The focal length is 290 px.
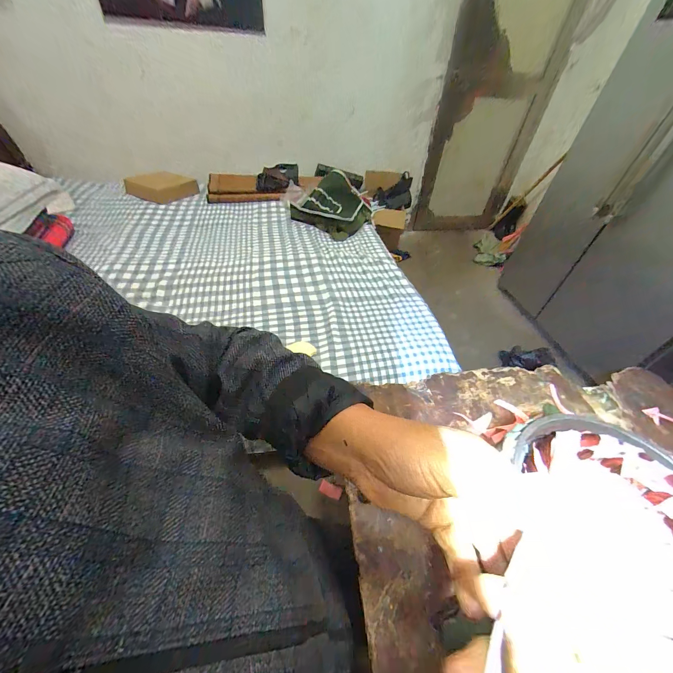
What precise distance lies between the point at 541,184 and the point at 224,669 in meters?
2.745

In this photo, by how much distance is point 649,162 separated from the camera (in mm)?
1080

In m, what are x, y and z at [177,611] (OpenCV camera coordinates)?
(-0.096, 0.167, 0.175)

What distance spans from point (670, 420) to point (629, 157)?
44.96 inches

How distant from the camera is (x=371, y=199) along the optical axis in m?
1.811

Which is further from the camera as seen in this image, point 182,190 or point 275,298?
point 182,190

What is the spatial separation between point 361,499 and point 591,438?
1.008 ft

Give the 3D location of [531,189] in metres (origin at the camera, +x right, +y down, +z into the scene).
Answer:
(1.430, -1.077, 2.115)

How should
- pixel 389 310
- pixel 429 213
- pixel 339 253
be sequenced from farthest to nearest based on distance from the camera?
pixel 429 213, pixel 339 253, pixel 389 310

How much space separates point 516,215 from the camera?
7.264ft

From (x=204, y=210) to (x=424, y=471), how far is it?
1.827 meters

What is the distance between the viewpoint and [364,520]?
16.86 inches

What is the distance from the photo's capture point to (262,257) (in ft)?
4.281

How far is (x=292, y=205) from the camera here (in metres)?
1.542

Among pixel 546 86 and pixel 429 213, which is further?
pixel 429 213

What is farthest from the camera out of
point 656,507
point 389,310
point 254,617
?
point 389,310

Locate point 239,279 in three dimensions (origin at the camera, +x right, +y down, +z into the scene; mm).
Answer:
(-398, -234, 1182)

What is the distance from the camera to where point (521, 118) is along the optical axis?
6.860ft

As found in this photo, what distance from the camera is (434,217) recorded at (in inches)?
103.92

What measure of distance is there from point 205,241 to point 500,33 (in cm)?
213.9

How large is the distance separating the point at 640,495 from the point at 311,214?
153.6cm

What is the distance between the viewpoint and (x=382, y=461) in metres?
0.206

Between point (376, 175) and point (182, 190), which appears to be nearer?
point (182, 190)
